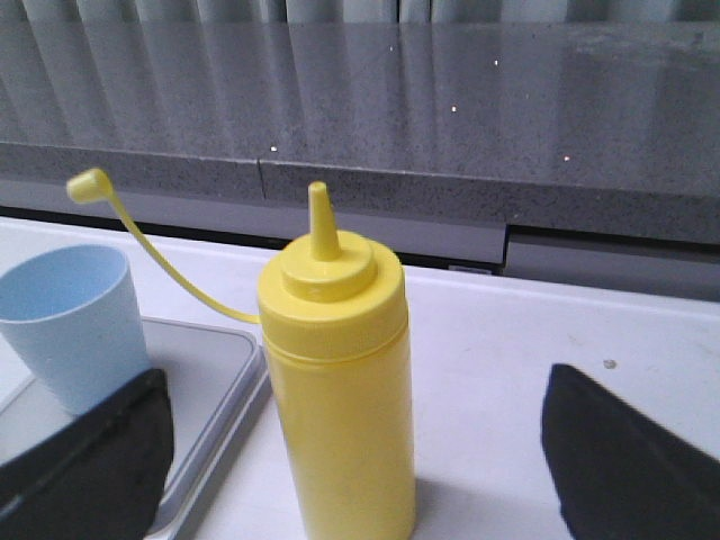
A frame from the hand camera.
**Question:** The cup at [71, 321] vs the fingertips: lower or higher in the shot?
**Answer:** Higher

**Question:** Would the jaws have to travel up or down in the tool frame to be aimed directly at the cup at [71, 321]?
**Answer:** down

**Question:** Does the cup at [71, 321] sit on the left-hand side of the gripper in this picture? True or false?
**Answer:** True

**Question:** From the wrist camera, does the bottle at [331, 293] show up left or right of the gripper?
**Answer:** left

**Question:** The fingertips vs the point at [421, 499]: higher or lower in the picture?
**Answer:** Higher

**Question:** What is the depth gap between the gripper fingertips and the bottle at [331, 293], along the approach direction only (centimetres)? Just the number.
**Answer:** 9.1

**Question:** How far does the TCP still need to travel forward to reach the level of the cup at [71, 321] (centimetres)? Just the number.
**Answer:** 15.7

